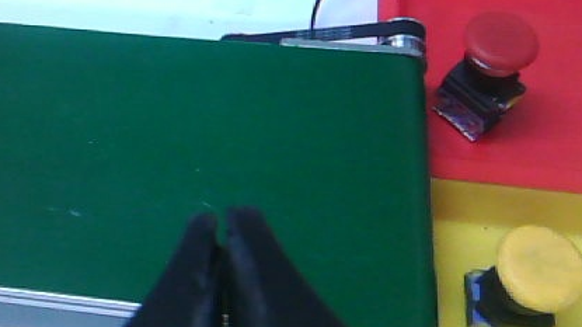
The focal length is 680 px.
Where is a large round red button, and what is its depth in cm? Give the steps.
Location: (499, 39)
Endpoints: (475, 16), (524, 66)
Span in the image = sqrt((524 - 475)^2 + (66 - 16)^2) = 70 px
Physical span: about 3.7 cm
Depth = focal length * physical span / span in the image = 680 * 3.7 / 70 = 35.9 cm
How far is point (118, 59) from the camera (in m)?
0.377
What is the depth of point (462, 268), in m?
0.370
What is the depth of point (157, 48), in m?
0.380
